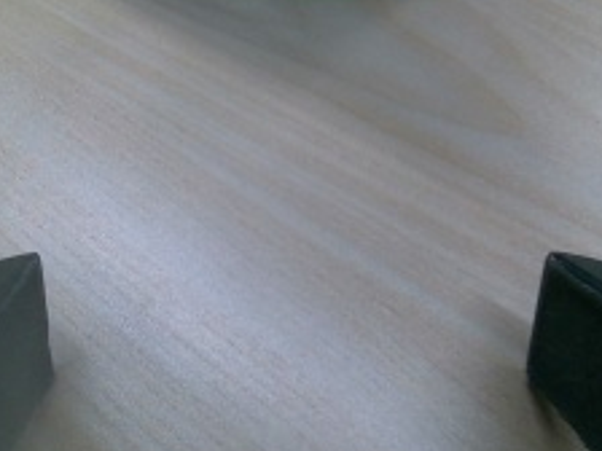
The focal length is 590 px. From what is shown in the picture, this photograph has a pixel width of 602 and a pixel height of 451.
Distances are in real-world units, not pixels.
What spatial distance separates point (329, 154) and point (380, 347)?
0.143ft

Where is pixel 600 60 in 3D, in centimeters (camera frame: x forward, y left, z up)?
(14.8, -7.0, 3.9)

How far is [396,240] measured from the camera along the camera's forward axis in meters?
0.12

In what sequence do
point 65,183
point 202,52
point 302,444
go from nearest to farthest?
1. point 302,444
2. point 65,183
3. point 202,52

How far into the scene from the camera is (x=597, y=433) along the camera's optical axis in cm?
8.0

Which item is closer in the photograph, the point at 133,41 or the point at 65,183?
the point at 65,183

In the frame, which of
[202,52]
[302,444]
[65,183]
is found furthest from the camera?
[202,52]

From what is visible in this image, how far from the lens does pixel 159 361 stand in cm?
10.2

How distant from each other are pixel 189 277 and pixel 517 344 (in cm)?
6.2

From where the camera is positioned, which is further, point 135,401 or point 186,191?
point 186,191

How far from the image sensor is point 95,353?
0.10 m

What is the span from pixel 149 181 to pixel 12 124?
36 mm

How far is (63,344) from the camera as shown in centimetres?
10.2

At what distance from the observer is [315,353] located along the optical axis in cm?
10.6

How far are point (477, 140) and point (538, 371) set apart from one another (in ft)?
0.17

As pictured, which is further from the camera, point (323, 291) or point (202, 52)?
point (202, 52)

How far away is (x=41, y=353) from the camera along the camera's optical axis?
91 mm

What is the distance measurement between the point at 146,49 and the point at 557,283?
10.4 cm

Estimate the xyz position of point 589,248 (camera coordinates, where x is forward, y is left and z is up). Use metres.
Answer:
(0.122, -0.056, -0.005)

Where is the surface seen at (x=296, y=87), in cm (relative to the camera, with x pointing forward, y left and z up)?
(13.7, 0.1, 3.2)

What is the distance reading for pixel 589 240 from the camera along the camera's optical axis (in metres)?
0.12

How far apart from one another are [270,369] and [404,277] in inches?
1.25

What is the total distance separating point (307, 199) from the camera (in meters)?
0.12
